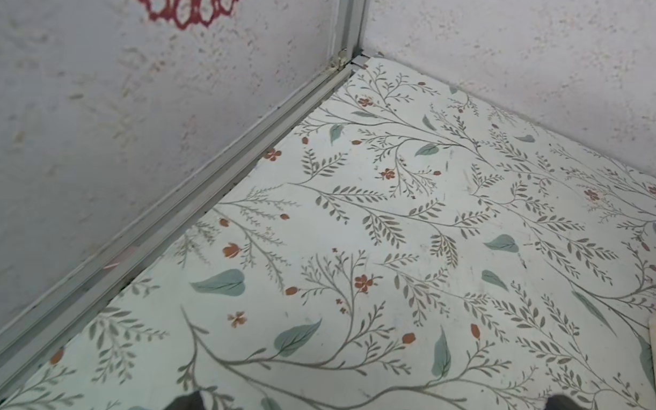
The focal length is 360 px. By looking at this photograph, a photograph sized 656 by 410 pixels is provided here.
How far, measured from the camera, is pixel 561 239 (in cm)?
30.7

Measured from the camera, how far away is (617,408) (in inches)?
8.60

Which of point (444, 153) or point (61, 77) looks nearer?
point (61, 77)

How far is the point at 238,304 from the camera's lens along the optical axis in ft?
0.795

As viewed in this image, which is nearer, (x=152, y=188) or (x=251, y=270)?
(x=251, y=270)

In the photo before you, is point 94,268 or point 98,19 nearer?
point 98,19

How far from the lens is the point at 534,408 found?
214 mm

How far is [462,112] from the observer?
417 mm

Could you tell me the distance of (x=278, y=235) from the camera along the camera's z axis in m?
0.280

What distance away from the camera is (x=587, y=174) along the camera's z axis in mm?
369

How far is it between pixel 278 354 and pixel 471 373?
124 millimetres

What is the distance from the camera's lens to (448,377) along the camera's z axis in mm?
222

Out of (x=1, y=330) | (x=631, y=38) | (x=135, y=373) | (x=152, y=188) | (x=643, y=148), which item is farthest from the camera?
(x=643, y=148)

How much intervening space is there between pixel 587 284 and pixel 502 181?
117mm

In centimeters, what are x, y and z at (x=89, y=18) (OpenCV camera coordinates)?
(-13.8, -10.3, 23.4)

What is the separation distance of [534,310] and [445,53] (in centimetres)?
34.5

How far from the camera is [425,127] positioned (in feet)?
1.272

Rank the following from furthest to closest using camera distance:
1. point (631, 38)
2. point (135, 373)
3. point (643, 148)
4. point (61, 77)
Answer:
point (643, 148) → point (631, 38) → point (61, 77) → point (135, 373)

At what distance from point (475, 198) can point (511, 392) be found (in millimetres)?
162

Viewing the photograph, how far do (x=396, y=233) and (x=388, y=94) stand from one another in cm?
19.2

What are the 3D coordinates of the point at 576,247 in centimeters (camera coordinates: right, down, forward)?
(22.5, 3.6, 30.1)

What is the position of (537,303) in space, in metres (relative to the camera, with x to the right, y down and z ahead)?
(0.162, 0.072, 0.261)

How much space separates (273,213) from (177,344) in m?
0.108
